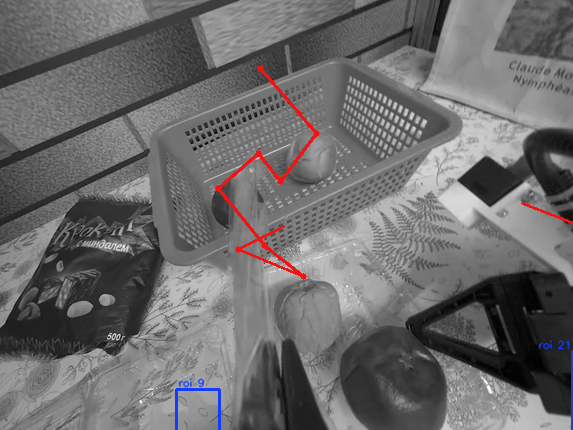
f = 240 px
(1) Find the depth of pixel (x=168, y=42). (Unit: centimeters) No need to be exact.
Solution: Roughly 40 centimeters from the viewpoint.
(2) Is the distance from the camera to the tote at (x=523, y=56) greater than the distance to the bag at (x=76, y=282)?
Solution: Yes.
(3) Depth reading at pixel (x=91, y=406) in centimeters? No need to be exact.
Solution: Estimated at 25 centimeters.
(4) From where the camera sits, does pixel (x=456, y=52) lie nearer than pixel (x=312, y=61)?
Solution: Yes.
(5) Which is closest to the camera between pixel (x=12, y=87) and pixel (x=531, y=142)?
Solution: pixel (x=531, y=142)
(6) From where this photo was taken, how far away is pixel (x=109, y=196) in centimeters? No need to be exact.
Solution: I'd say 38 centimeters.
